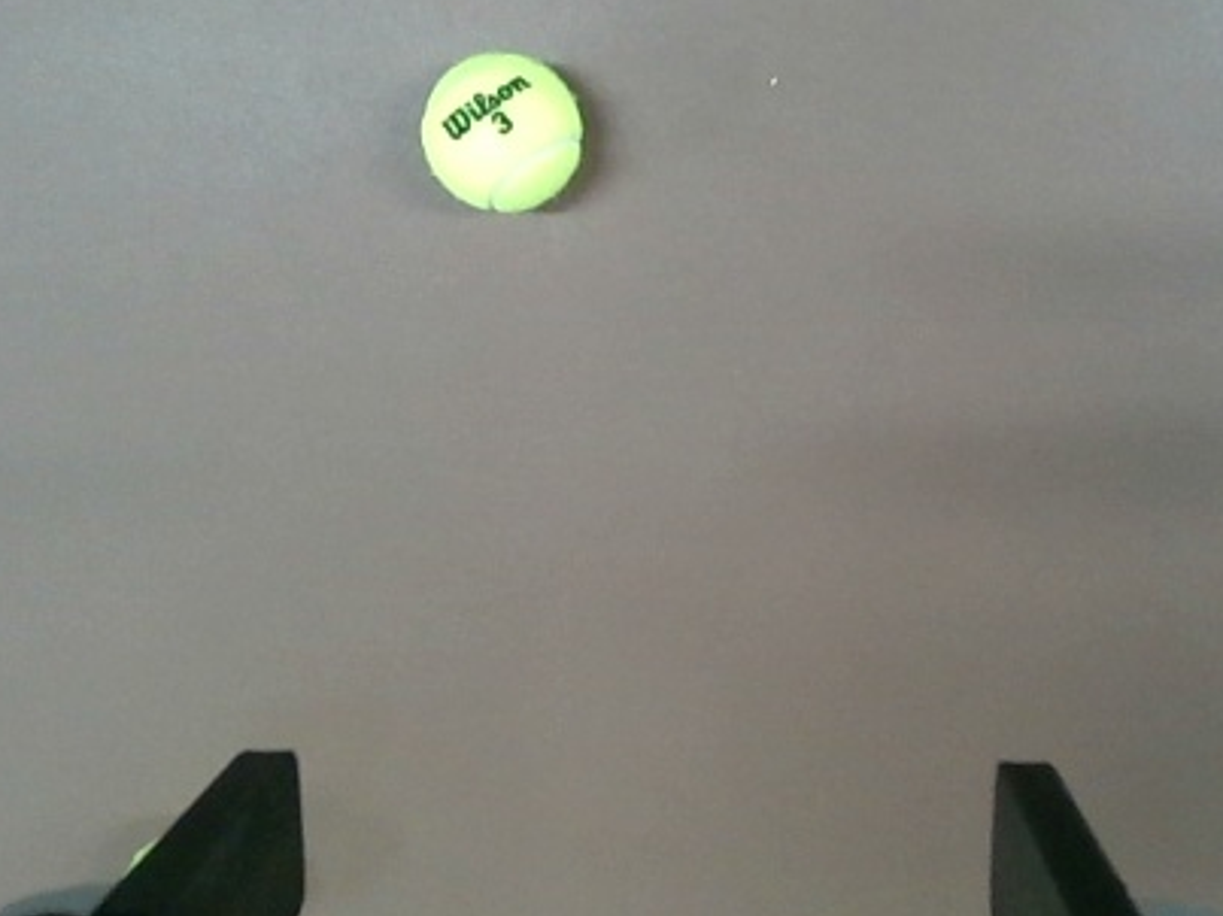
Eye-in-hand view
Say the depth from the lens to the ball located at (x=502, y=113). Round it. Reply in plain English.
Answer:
I'd estimate 49 centimetres.
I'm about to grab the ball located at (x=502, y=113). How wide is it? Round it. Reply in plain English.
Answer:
That'd be about 7 centimetres.
